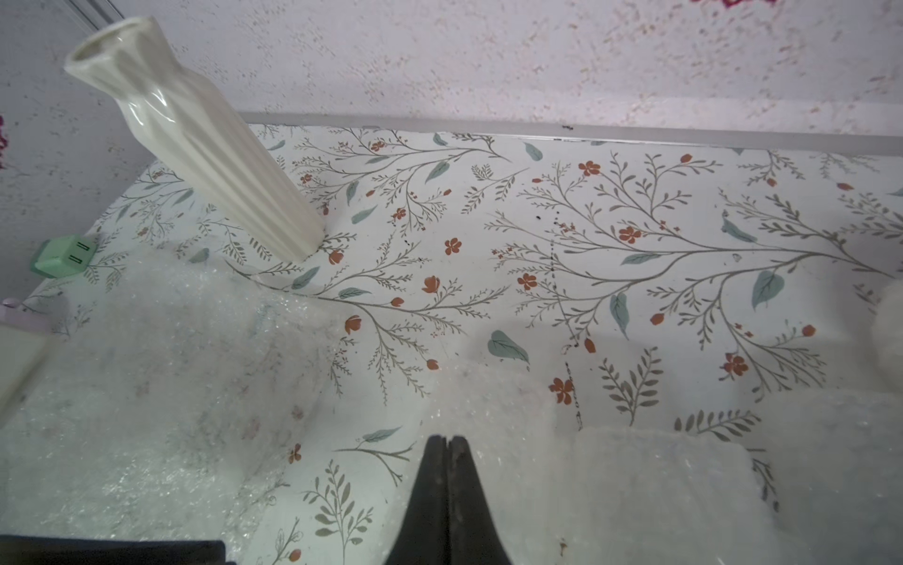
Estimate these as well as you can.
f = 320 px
Could you estimate how far the bare cream vase located at (195, 142) is from the camera in centimeters? -> 20.8 centimeters
Would you mind estimating how wide the bare cream vase located at (195, 142) is in centimeters? -> 5.8 centimeters
